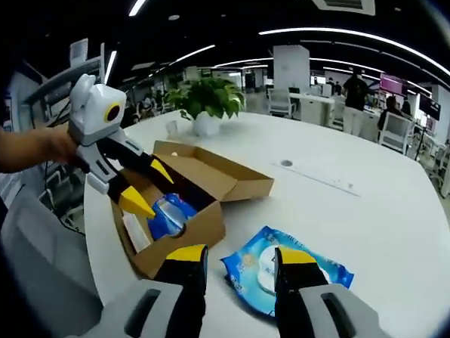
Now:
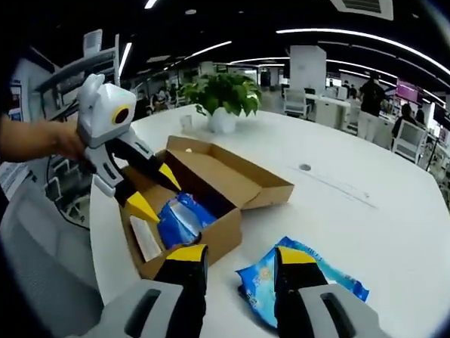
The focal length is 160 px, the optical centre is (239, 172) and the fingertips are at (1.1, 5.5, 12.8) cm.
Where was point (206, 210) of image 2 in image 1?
[191, 206]
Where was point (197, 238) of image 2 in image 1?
[182, 230]
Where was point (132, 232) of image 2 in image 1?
[125, 229]
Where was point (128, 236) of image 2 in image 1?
[121, 233]
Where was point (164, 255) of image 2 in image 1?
[156, 248]
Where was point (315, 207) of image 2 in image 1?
[296, 198]
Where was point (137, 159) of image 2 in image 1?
[128, 156]
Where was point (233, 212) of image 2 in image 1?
[214, 204]
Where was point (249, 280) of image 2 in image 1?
[233, 267]
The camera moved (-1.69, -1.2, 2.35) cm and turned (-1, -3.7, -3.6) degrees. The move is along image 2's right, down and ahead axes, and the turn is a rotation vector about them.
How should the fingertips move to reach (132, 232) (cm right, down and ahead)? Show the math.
Match in image 1: (125, 229)
Lens distortion: large, but it mostly cancels out here
Without the rotation = (125, 229) rotated by (1, 3.7, 3.6) degrees = (137, 217)
Shift in y = 217 − 232 = -15 px
Pixels from centre = 217 − 172 = 45 px
Depth = (focal length × move down − pixels from centre × move ahead) ÷ shift = (160 × (-1.2) − 45 × 2.35) ÷ (-15) = (-192 − 105.75) ÷ (-15) = -297.75 ÷ (-15) = 19.9 cm
Right of the camera ≈ -17.1 cm
Down from the camera ≈ 9.5 cm
From the fingertips = (right, down, depth) − fingertips = (-17.1, 9.5, 19.9) − (1.1, 5.5, 12.8) = (-18.2, 4.0, 7.1) cm
If I closed now, would that point be between the fingertips? no
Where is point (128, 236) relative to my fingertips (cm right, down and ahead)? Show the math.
Match in image 1: (121, 233)
Lens distortion: too large to triangulate
Estimated depth ≈ 17.4 cm
Right of the camera ≈ -15.8 cm
Down from the camera ≈ 9.1 cm
From the fingertips = (right, down, depth) − fingertips = (-15.8, 9.1, 17.4) − (1.1, 5.5, 12.8) = (-16.9, 3.6, 4.6) cm
If I closed now, would that point be between the fingertips? no
